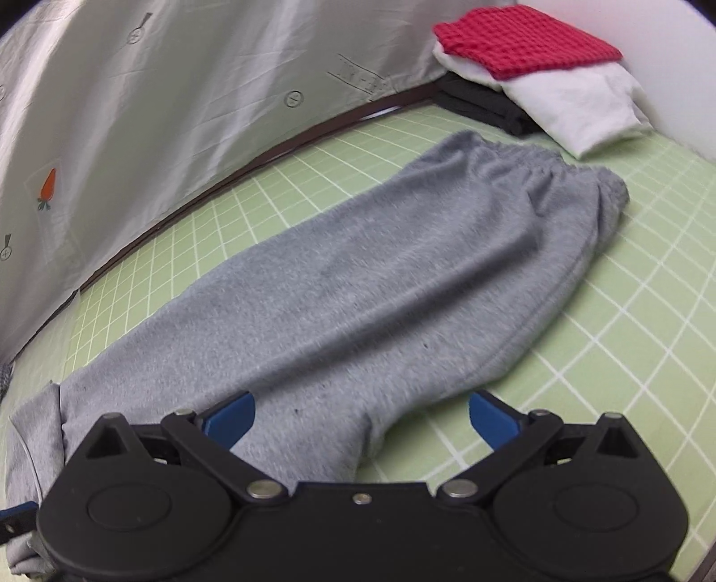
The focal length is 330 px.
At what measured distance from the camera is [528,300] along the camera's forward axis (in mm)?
180

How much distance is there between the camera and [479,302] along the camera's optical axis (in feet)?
0.670

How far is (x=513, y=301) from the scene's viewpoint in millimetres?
185

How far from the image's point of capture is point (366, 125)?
1.688 feet

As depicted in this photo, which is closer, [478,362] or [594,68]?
[478,362]

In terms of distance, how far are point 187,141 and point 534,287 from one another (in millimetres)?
494

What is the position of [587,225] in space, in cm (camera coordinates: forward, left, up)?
(19.5, -16.0, 6.1)

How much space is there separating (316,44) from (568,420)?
1.758 feet

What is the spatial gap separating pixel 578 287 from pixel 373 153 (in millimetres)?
326

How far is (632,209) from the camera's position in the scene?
237 mm

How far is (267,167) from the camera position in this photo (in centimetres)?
49.6

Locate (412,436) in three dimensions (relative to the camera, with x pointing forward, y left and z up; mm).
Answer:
(172, -26, -69)

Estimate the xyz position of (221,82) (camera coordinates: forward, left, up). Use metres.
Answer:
(0.369, 0.212, 0.335)

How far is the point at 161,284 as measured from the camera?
0.351 meters

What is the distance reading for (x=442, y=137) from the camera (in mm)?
411

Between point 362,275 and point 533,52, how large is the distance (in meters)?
0.414

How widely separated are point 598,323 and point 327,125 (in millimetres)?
499

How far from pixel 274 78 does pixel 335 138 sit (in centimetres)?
15.1

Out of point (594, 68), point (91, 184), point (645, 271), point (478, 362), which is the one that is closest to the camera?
point (478, 362)

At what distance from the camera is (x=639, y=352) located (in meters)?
0.158

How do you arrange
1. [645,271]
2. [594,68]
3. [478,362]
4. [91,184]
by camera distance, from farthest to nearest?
1. [91,184]
2. [594,68]
3. [645,271]
4. [478,362]

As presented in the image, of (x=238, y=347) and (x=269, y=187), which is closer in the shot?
(x=238, y=347)

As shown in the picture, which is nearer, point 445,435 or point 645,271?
point 445,435
